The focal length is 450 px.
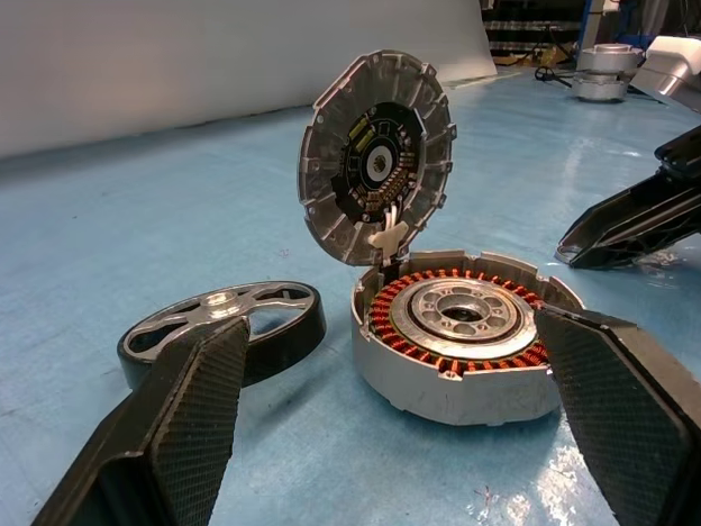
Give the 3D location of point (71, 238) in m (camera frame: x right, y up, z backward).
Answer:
(-0.195, 0.017, -0.303)

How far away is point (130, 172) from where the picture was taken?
433 millimetres

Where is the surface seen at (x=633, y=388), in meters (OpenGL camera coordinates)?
(0.045, -0.020, -0.068)

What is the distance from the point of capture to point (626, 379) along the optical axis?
7.0 cm

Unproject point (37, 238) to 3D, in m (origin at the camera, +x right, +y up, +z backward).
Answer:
(-0.219, 0.017, -0.303)

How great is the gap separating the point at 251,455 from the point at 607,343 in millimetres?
122

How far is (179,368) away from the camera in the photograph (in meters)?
0.076

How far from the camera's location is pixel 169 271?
26.4cm

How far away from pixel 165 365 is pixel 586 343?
0.255ft

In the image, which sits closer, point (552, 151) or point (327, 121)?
point (327, 121)

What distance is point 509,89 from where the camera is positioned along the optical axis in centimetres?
93.8

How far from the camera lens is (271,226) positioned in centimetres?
32.1

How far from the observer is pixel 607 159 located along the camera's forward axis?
47.2cm

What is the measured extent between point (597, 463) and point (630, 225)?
203 mm

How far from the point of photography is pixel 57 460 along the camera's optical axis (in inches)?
5.90

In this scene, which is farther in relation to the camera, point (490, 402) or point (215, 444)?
point (490, 402)

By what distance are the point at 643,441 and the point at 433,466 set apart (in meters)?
0.093

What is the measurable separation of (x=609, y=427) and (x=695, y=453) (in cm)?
1.8

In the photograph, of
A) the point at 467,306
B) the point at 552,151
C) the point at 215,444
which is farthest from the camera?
the point at 552,151

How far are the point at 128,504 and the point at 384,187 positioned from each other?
16.0cm

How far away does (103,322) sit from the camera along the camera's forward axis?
0.219 metres

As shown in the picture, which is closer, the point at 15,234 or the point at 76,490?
the point at 76,490

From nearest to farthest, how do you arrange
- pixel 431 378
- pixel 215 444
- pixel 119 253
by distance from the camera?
pixel 215 444 < pixel 431 378 < pixel 119 253
